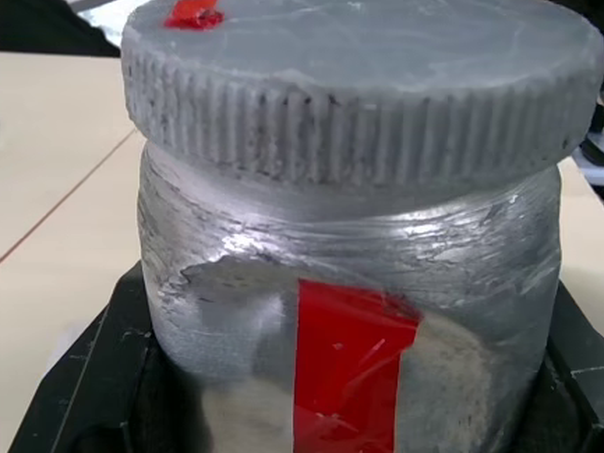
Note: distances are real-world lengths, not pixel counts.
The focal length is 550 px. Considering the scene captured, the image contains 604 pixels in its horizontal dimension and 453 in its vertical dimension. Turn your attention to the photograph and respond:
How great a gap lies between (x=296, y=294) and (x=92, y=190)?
363 mm

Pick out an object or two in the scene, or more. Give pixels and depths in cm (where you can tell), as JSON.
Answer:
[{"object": "ribbed grey lid", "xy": [360, 77]}, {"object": "jar", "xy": [355, 354], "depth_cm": 5.7}]

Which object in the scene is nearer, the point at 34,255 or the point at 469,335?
the point at 469,335

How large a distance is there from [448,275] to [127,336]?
3.8cm

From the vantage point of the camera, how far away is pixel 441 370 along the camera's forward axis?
59mm

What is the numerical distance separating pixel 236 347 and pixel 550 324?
0.123 ft

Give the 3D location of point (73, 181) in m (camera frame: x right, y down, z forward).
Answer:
(-0.169, -0.033, 0.396)

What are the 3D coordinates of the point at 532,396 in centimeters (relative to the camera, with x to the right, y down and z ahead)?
(2.7, 2.0, 6.7)

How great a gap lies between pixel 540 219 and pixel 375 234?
19 mm

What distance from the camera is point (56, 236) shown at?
13.27 inches

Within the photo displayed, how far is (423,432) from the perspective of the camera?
6.2cm

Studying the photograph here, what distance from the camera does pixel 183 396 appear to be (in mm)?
67

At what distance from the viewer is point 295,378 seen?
2.32 inches

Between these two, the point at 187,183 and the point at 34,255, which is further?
the point at 34,255

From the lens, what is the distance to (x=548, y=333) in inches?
2.64

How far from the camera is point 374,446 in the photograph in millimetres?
62

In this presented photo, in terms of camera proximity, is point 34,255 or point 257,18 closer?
point 257,18

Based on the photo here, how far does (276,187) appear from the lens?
0.171ft
